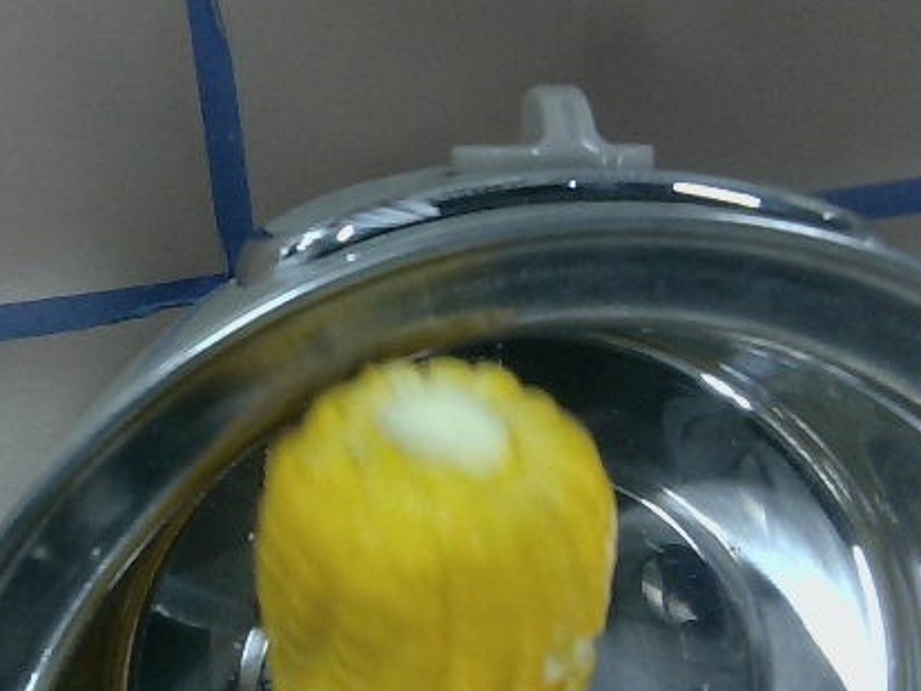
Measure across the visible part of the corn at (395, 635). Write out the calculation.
Actual size: about 5.5 cm
Endpoints: (268, 635), (596, 635)
Size in the image = 596 - 268 = 328 px
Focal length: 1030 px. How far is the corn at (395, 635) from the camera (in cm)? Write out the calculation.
Distance = focal length * actual size / size in the image = 1030 * 5.5 / 328 = 17.3 cm
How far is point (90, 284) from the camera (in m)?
0.287
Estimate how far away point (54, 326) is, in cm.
28.9
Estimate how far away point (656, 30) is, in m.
0.282
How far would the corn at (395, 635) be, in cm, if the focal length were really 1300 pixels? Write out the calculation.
Distance = focal length * actual size / size in the image = 1300 * 5.5 / 328 = 21.8 cm
